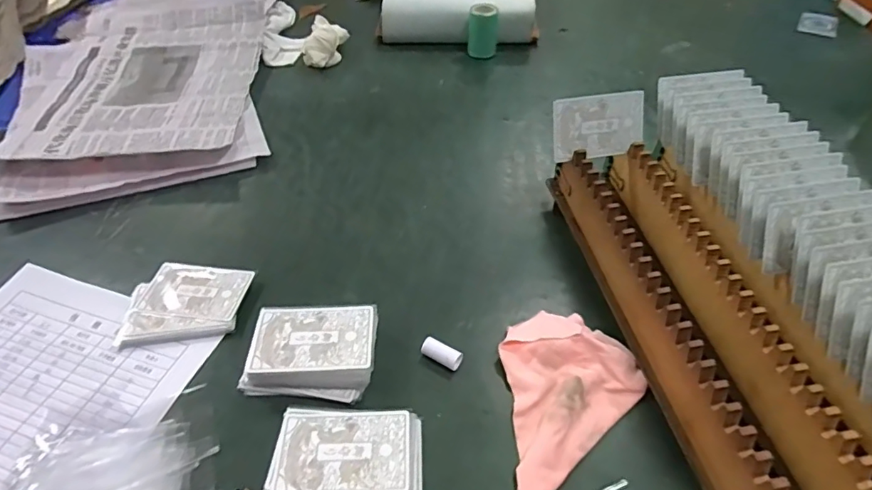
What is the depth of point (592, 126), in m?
0.449
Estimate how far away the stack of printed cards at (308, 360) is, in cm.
37.6
